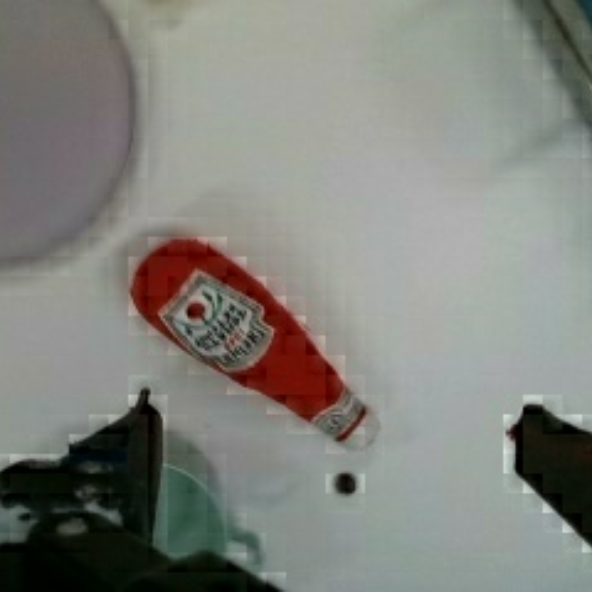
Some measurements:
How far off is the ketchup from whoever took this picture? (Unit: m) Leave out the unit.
0.514
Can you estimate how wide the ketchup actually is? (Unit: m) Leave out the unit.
0.057
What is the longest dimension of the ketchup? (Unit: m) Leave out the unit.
0.188
